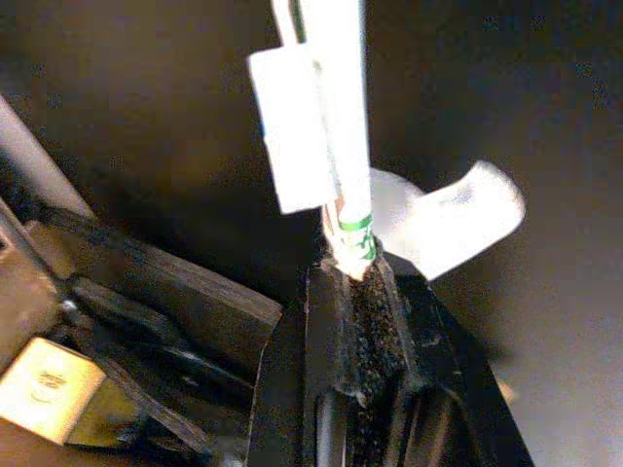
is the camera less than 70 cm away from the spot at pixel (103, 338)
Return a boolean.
true

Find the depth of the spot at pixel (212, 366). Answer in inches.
Around 18.1 in.

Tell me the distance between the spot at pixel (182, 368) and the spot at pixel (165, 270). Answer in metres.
It's about 0.131 m.

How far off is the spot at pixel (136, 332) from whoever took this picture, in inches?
That's 18.1 in.

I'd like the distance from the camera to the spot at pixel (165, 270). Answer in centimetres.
38.8 cm from the camera.

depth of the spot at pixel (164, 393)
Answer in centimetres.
It's roughly 36.8 cm from the lens.

